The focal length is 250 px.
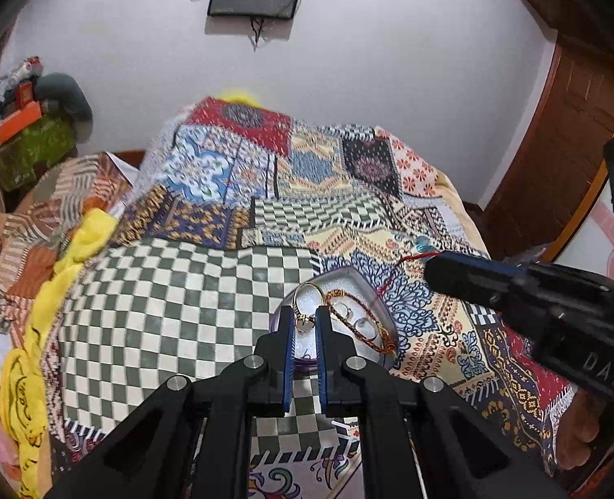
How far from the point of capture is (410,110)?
4.149 ft

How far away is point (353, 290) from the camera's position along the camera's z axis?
0.718 feet

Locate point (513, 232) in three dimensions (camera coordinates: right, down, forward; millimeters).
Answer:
(1609, -133, 1451)

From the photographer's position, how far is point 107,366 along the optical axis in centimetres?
13.2

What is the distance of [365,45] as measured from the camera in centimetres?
95.8

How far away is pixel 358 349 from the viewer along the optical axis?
174mm

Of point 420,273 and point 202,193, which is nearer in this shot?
point 420,273

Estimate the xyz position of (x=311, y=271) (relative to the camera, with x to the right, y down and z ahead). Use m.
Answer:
(0.004, 0.022, 0.242)

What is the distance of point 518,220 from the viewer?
141.2 centimetres

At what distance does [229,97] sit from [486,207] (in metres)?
2.167

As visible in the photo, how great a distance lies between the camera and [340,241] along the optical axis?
28.5 centimetres

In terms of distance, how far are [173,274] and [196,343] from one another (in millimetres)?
64

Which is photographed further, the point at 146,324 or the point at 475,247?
the point at 475,247

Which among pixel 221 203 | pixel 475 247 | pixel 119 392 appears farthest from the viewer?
pixel 475 247

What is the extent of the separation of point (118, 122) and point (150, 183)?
123.8 cm

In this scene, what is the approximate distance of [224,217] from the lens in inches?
12.39

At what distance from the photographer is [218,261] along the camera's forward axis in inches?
8.88

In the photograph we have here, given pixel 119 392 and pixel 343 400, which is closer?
pixel 343 400

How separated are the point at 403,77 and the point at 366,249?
1359 millimetres

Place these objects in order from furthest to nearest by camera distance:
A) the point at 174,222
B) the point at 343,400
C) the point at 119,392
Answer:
the point at 174,222
the point at 119,392
the point at 343,400

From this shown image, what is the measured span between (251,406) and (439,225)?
575 millimetres

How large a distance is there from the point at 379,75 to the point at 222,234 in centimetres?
134.5

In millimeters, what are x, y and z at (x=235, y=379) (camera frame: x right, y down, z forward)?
(-23, 42, 71)
